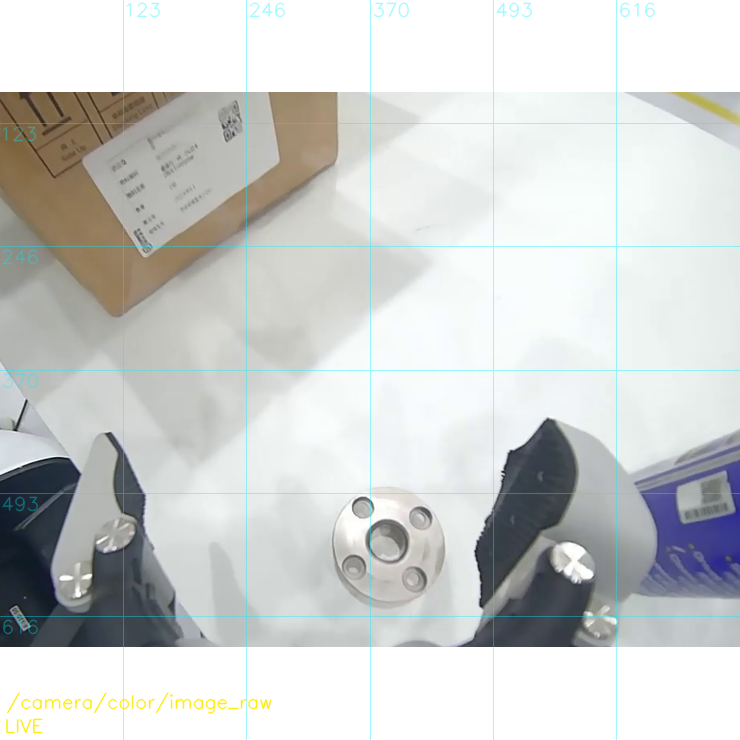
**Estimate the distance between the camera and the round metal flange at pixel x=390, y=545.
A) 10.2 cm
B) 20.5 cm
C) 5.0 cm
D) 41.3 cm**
B

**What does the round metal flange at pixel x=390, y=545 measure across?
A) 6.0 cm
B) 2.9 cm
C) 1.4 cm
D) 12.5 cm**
A

